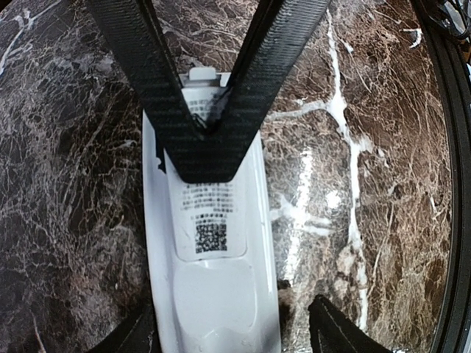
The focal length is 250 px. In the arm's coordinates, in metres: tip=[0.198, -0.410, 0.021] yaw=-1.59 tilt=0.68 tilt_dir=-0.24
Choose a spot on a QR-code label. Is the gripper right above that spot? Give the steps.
QR-code label: at (211, 235)
Spot straight below the gripper: (235, 311)
Offset right in the picture ≈ -0.011 m
Offset up in the picture ≈ 0.032 m
Picture right, in the arm's axes = (cos(yaw), sin(yaw)) = (cos(-1.59), sin(-1.59)) = (-0.019, -1.000)
Picture up, in the arm's axes = (-sin(yaw), cos(yaw)) = (1.000, -0.019)
Move = offset right × picture right + offset up × picture up = -0.011 × (-0.019, -1.000) + 0.032 × (1.000, -0.019) = (0.032, 0.010) m
Target = tip + move = (0.198, -0.410) + (0.032, 0.010) = (0.230, -0.400) m
Length of the move = √(0.032² + 0.010²) = 0.034 m
Lined up (within 0.02 m)? 0.034 ≥ 0.02, so no
